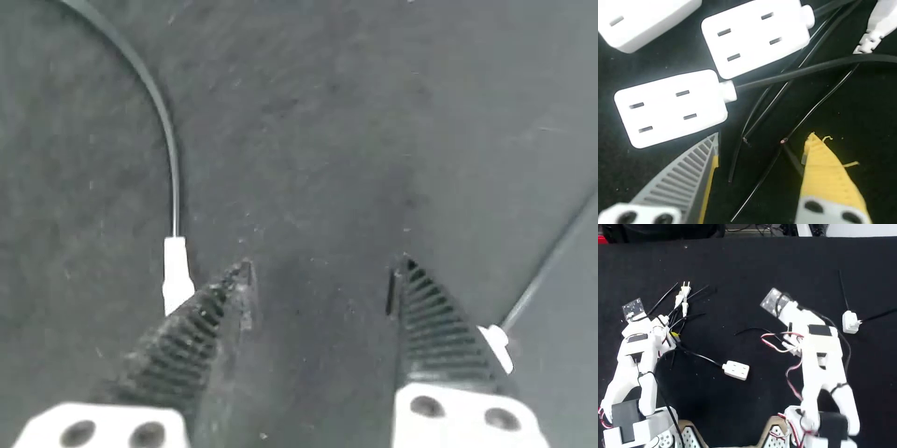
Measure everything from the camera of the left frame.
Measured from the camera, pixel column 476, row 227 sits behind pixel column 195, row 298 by 0.12 m.
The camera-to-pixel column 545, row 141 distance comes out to 0.23 m.
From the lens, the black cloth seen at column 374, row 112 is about 0.19 m away.
